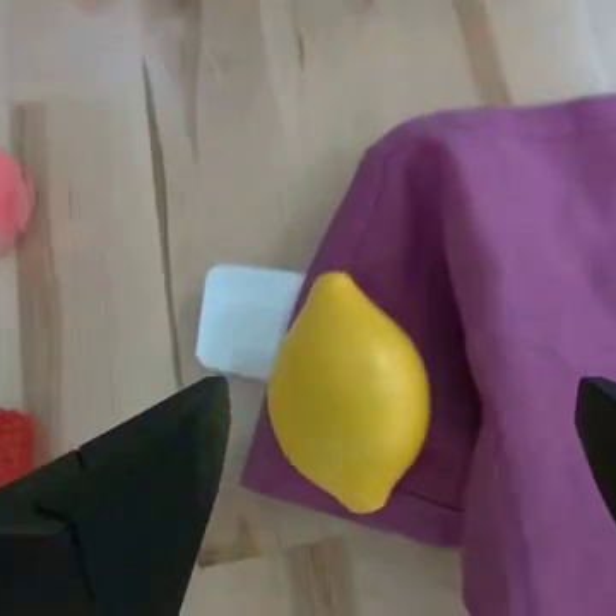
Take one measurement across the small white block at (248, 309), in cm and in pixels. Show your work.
Real span ≈ 3.5 cm
Edges: (238, 375), (256, 267)
Span in the image = sqrt((256 - 238)^2 + (375 - 267)^2) = 109 px
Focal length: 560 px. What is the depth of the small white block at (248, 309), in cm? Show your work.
Depth = focal length * real span / span in the image = 560 * 3.5 / 109 = 18.0 cm
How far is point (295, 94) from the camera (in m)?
0.20
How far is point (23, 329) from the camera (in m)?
0.17
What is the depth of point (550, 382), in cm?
15.6
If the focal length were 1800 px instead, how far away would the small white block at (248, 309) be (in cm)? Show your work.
Depth = focal length * real span / span in the image = 1800 * 3.5 / 109 = 57.8 cm
